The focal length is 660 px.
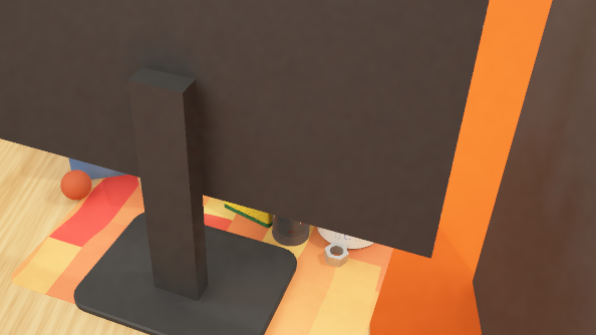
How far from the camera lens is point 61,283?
0.758m

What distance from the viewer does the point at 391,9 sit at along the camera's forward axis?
0.486 meters

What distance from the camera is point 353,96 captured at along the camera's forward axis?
54.1cm

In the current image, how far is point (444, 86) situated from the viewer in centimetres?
50.8

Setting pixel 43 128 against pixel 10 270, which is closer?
pixel 43 128

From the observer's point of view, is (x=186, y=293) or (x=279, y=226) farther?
(x=279, y=226)

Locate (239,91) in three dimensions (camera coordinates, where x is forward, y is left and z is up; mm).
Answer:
(579, 52, 67)

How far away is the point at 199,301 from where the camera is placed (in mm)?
733

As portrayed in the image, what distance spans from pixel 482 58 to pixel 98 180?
83.23 inches

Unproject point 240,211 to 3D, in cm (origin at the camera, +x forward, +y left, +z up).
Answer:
(85.6, 7.5, -5.7)

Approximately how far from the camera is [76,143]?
27.30 inches

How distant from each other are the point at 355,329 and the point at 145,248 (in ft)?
0.875

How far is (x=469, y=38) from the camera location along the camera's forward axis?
0.479 meters

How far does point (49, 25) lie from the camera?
0.611 m

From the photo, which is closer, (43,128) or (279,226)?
(43,128)

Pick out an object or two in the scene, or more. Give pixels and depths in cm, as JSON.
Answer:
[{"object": "monitor", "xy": [227, 67], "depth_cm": 56.8}, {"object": "nut", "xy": [336, 259], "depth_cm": 78.9}, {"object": "ball", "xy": [75, 185], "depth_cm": 84.6}]

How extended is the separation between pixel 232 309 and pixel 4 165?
1.395 feet
